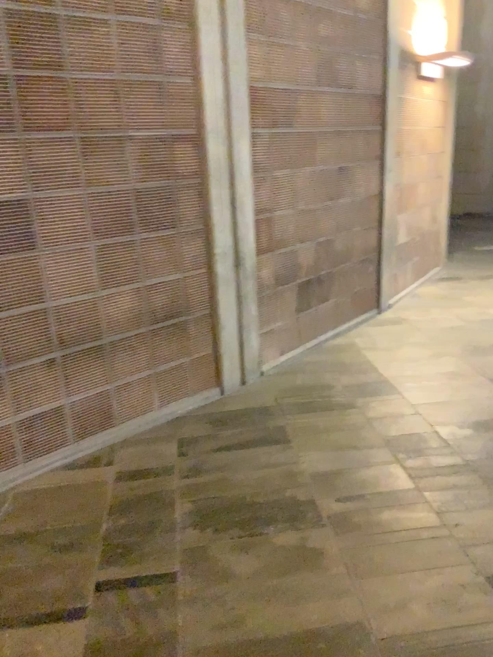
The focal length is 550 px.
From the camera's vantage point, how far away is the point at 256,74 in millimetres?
3148

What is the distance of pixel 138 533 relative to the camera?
7.27 feet

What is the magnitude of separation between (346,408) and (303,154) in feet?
5.51

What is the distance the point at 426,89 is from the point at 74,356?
408 centimetres

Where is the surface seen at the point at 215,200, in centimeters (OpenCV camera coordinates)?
(-17, -69, 310)

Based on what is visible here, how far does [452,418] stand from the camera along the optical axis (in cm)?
298

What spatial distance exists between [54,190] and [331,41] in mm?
2235

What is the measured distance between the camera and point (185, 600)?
1.87 meters

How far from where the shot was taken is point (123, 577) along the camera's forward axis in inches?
78.2

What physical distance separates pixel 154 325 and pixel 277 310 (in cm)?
99

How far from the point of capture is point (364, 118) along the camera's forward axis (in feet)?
13.6

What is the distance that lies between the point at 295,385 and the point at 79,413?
1377 millimetres

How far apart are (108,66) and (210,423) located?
6.21 ft

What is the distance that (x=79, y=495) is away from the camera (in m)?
2.47

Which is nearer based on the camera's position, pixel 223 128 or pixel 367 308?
pixel 223 128

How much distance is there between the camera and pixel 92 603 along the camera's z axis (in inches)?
74.0

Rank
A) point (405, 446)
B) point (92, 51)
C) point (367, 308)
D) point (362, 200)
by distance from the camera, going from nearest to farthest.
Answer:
point (92, 51), point (405, 446), point (362, 200), point (367, 308)

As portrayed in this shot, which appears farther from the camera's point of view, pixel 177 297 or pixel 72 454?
pixel 177 297

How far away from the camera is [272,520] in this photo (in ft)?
7.38

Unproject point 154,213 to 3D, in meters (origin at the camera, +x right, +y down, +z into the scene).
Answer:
(-0.48, -0.57, 2.86)

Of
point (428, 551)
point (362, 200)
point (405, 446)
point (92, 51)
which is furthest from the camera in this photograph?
point (362, 200)

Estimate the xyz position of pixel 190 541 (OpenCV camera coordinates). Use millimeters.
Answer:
(-219, 870, 2156)

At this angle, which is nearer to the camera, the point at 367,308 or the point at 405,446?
the point at 405,446
